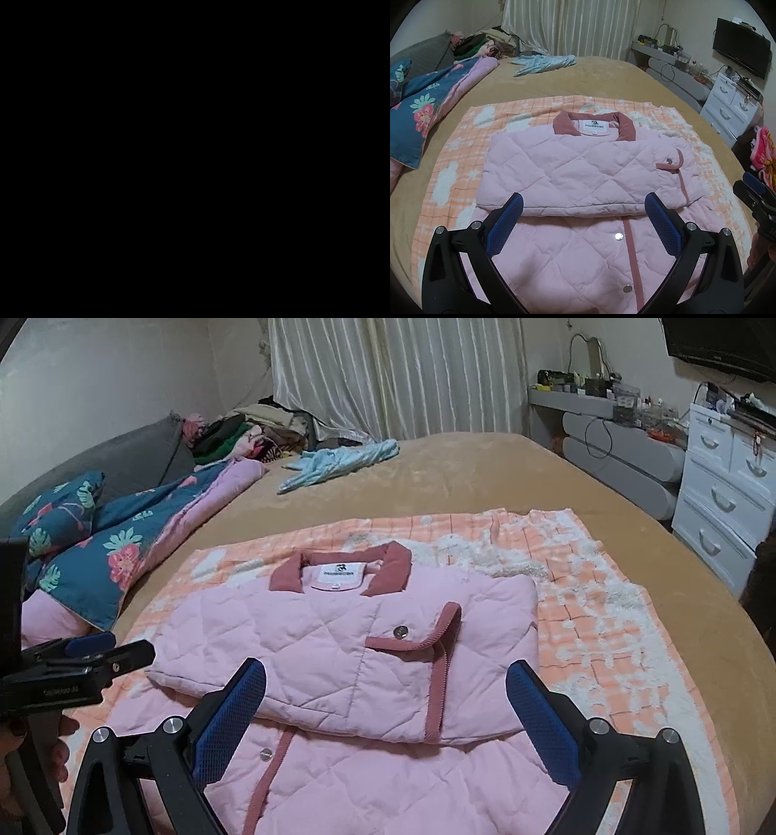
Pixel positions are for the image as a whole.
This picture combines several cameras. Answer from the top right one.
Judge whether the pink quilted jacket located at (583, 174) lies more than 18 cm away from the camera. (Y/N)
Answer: Y
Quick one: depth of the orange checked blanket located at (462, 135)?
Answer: 38.4 cm
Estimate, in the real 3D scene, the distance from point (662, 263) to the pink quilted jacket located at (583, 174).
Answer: 21.5 cm
